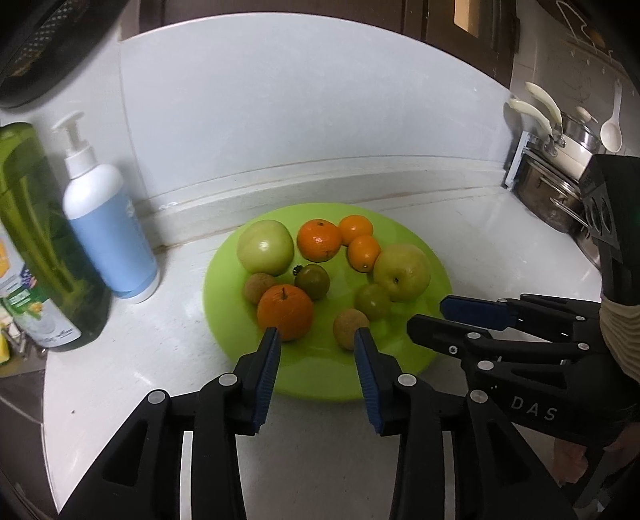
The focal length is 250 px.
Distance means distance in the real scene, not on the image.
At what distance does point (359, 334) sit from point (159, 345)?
16.9 cm

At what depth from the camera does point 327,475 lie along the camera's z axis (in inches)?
4.53

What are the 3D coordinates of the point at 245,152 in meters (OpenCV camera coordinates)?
(-0.078, -0.130, 0.238)

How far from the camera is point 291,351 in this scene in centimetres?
16.7

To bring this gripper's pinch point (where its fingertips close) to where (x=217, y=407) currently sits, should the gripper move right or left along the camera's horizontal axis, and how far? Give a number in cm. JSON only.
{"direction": "left", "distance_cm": 3.0}

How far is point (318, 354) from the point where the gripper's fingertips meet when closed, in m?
0.046

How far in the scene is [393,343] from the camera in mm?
175

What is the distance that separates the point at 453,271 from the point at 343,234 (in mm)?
132

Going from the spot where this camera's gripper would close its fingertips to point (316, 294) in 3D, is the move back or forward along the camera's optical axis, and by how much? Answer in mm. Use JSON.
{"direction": "forward", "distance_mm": 68}

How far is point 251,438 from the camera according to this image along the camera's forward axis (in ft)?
0.429

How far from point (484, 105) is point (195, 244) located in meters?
0.536

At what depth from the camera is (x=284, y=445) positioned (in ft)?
0.423

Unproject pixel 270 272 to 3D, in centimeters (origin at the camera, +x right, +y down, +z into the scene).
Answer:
(-3.9, 0.1, 20.3)

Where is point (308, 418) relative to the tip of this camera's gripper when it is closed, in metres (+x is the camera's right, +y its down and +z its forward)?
(-0.006, 0.064, 0.013)

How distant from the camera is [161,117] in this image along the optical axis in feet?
0.552

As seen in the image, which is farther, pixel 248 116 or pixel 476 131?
pixel 476 131

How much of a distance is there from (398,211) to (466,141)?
23.1cm

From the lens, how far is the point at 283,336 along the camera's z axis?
16.3 centimetres

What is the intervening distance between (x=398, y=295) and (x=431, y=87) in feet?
1.003

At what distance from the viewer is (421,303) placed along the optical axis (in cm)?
20.0

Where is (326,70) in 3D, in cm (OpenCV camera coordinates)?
(1.0, -21.8, 20.0)

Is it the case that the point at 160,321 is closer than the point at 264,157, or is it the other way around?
the point at 160,321

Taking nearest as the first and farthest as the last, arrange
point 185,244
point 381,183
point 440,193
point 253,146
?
point 253,146 < point 185,244 < point 381,183 < point 440,193

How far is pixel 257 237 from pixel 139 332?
14.2 cm

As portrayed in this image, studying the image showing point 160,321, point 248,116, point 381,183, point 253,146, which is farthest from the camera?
point 381,183

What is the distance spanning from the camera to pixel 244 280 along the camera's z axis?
0.208m

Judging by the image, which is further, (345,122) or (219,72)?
(345,122)
